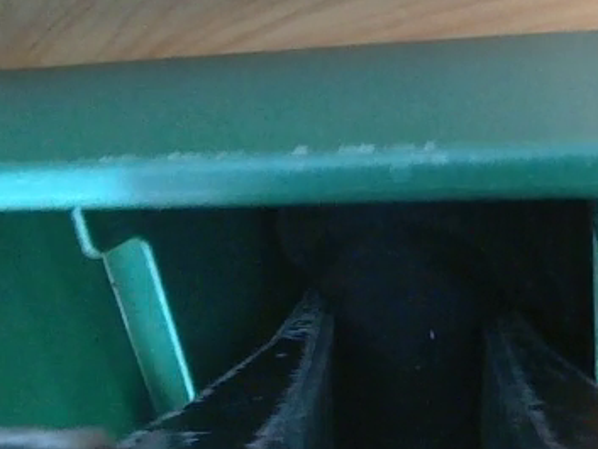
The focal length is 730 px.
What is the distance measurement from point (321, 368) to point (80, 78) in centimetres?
7.8

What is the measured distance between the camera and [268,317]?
5.95 inches

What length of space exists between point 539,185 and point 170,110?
5.8cm

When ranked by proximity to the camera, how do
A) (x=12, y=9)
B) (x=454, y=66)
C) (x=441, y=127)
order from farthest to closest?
(x=12, y=9), (x=454, y=66), (x=441, y=127)

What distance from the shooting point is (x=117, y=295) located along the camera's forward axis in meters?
0.207

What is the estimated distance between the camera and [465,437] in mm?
128

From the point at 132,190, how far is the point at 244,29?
0.290 ft

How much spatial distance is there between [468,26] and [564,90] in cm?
6.1

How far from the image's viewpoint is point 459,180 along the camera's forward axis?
0.067 m

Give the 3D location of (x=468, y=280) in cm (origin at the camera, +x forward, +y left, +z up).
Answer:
(12.6, -3.0, -1.0)

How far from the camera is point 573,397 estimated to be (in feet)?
0.282

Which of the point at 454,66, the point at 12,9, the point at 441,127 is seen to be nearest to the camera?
the point at 441,127

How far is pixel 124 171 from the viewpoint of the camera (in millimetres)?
79

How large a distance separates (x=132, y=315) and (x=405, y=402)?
0.098m

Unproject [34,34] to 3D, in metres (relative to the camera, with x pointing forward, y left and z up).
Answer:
(0.175, 0.058, 0.043)

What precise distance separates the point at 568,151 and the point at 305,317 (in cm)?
6.5

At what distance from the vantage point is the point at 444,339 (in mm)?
126

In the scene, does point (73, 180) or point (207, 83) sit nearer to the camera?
point (73, 180)

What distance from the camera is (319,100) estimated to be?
9.8 cm

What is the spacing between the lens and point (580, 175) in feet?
0.208

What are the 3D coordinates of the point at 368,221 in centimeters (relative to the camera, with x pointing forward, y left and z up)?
(13.3, -1.3, 0.1)

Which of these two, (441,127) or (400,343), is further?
(400,343)

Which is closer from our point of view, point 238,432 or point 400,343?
point 238,432
